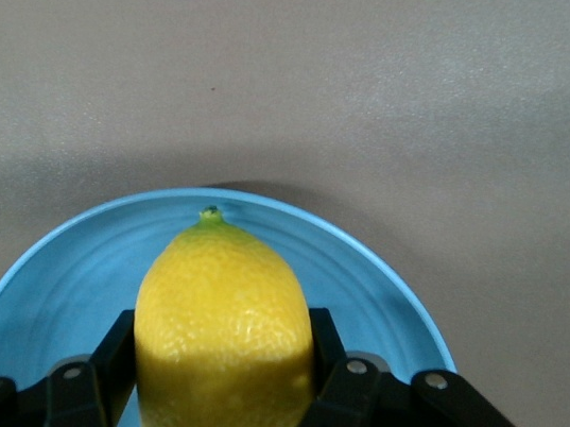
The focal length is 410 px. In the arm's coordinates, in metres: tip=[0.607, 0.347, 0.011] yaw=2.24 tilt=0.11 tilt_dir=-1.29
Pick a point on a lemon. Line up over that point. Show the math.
Lemon: at (222, 327)
Where the gripper would land: (226, 323)
Error right in the image ≈ 0.006 m
Error up in the image ≈ 0.019 m
Image right, in the arm's axes = (cos(yaw), sin(yaw)) = (cos(2.24), sin(2.24)) = (-0.620, 0.784)
Image up, in the arm's axes = (-sin(yaw), cos(yaw)) = (-0.784, -0.620)
Move = error right * image right + error up * image up = 0.006 * (-0.620, 0.784) + 0.019 * (-0.784, -0.620) = (-0.019, -0.007) m
Goal = tip + move = (0.607, 0.347) + (-0.019, -0.007) = (0.588, 0.340) m
Distance to move = sqrt((-0.019)^2 + (-0.007)^2) = 0.02025 m
Lined up before the move (within 0.02 m)? 0.02025 >= 0.02, so no
